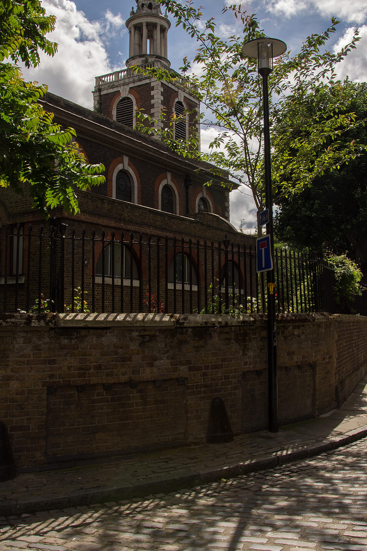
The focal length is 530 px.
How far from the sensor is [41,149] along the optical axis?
6.32 metres

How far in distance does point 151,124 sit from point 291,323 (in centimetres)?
2641

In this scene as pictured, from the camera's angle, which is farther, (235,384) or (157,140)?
(157,140)

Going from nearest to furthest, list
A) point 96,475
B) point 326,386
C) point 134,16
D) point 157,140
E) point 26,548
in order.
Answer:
point 26,548 → point 96,475 → point 326,386 → point 157,140 → point 134,16

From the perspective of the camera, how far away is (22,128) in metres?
6.15

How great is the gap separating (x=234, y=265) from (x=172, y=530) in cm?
489

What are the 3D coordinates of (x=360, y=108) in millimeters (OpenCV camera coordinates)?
(9603, -9084, 28041)

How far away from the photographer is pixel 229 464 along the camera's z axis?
6262mm

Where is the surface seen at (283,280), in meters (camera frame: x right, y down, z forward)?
(1.76, 0.08, 9.18)

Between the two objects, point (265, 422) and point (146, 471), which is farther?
point (265, 422)

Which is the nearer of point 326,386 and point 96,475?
point 96,475

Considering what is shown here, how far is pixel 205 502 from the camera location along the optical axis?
522 cm

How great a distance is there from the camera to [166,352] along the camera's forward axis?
6.95m

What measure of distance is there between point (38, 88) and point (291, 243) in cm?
2743

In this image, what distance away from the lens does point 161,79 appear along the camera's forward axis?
12144mm

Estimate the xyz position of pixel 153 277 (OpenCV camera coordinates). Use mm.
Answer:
(-925, 41, 16545)

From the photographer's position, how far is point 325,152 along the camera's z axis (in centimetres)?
1197

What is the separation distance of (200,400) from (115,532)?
2967 mm

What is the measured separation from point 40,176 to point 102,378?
2.58 m

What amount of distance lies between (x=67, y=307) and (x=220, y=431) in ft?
8.80

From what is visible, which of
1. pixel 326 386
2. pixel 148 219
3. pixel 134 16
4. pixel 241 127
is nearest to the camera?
pixel 326 386

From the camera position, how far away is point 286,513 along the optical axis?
471cm

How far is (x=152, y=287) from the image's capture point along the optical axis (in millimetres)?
16042
